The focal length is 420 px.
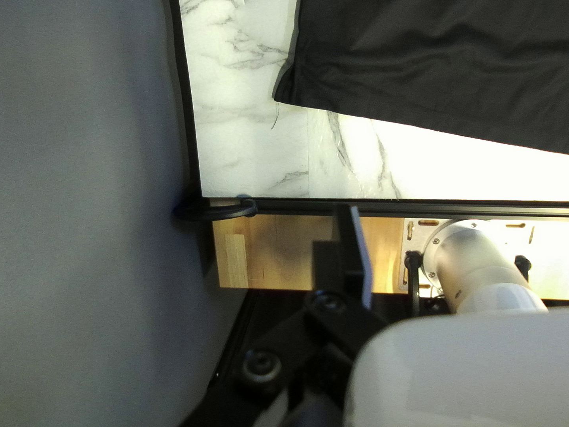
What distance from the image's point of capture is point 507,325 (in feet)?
0.256

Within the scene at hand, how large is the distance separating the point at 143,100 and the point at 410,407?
50.9cm

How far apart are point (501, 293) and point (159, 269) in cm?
40.8

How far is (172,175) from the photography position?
0.600m

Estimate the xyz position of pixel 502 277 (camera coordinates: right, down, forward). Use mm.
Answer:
(236, 69, 461)

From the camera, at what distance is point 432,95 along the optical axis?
0.541m

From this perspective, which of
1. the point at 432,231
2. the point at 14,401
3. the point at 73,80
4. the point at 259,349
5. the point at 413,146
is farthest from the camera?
the point at 432,231

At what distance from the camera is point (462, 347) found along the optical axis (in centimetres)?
7.5

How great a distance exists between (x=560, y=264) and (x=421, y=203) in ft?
0.731

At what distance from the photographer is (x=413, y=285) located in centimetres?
62.4

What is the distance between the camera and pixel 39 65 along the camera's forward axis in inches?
13.90

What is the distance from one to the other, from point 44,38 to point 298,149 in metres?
0.322

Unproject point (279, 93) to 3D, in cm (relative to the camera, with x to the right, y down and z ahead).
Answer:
(-0.6, -15.5, 56.5)

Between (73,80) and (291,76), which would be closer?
(73,80)

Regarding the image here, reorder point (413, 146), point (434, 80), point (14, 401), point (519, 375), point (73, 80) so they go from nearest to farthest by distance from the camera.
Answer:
point (519, 375), point (14, 401), point (73, 80), point (434, 80), point (413, 146)

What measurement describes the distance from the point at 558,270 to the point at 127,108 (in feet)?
2.013

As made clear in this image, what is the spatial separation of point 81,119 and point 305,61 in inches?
10.78

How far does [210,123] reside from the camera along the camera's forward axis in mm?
596

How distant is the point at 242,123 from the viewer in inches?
23.25

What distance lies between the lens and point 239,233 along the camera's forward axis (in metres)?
0.665

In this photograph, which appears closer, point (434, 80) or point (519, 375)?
point (519, 375)

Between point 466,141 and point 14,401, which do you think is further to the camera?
point 466,141

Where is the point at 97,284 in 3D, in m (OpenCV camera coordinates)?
(-0.186, 0.071, 0.436)
